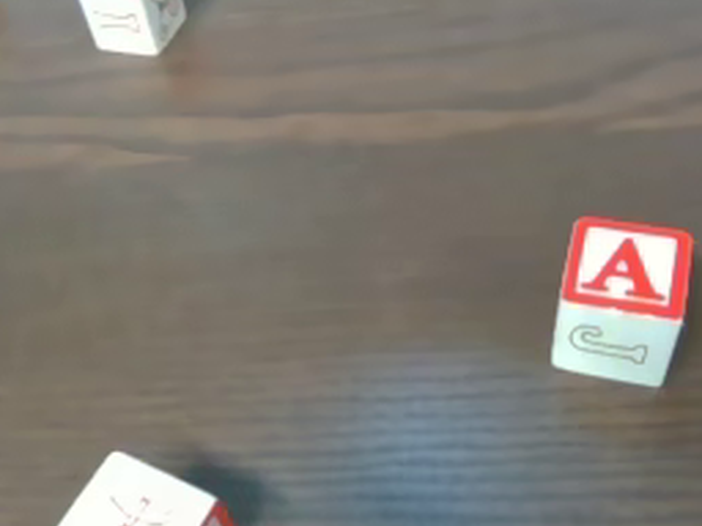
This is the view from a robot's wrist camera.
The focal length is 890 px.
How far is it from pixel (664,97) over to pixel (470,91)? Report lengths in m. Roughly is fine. 0.07
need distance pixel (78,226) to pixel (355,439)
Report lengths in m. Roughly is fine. 0.13
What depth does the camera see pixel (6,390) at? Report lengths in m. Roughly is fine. 0.26
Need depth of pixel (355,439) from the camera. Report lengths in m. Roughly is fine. 0.24
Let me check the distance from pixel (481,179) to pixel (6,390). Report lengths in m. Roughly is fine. 0.16
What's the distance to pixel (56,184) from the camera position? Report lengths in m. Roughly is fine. 0.32
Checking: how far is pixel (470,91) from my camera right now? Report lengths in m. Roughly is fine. 0.33
